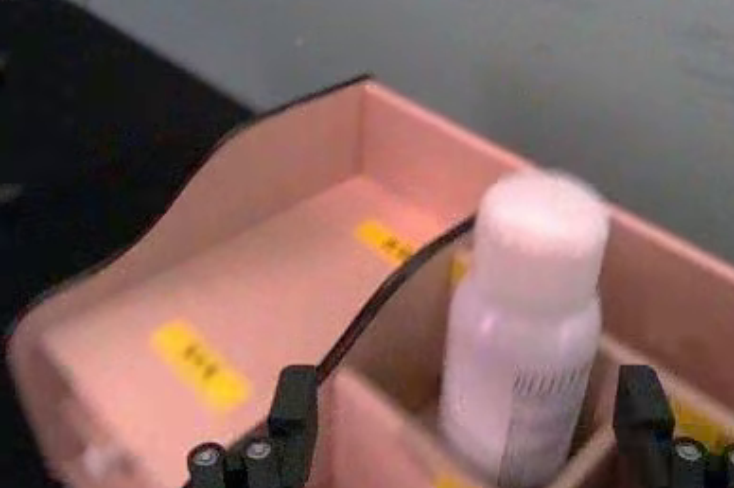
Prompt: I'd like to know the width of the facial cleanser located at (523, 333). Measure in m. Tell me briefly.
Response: Roughly 0.043 metres.

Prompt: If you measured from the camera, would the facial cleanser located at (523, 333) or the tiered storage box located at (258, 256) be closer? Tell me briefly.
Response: The facial cleanser is nearer.

